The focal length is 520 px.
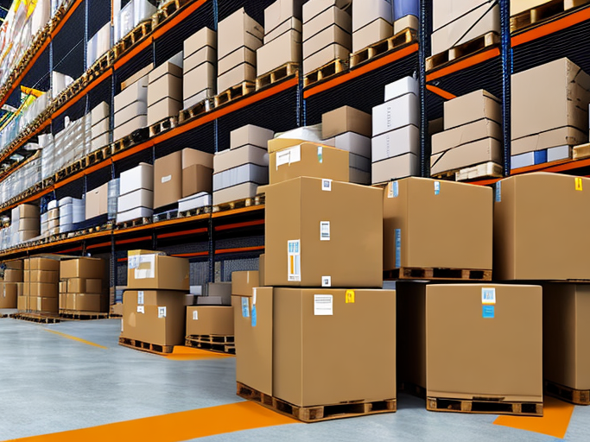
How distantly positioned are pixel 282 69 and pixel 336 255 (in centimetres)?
362

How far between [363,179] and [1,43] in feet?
54.6

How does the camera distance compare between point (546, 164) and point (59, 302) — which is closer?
point (546, 164)

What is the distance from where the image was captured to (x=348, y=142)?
17.0 feet

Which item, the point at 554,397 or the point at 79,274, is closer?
the point at 554,397

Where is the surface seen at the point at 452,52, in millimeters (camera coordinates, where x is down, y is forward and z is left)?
(-1446, 4454, -1347)

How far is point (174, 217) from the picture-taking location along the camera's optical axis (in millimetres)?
7223

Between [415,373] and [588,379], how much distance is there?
3.28 ft

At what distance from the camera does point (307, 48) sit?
18.6ft

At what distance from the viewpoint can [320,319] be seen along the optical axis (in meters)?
2.77

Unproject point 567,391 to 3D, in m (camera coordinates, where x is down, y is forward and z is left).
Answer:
(1.02, 3.11, -1.63)

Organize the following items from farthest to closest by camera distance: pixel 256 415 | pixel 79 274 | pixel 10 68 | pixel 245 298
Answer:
pixel 10 68, pixel 79 274, pixel 245 298, pixel 256 415

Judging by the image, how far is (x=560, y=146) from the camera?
12.1 feet

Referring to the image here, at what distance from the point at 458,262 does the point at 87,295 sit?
754 centimetres

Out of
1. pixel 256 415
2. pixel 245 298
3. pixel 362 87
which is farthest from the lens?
pixel 362 87

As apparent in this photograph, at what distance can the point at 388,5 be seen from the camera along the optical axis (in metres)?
5.12

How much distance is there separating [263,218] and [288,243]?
333 cm

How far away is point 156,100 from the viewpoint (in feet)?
25.6

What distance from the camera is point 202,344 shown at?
539 cm

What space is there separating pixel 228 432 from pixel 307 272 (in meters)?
0.89

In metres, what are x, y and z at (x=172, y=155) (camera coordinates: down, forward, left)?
(-0.91, 7.27, 1.71)

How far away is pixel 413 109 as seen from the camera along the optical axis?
4638 millimetres

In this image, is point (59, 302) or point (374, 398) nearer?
point (374, 398)
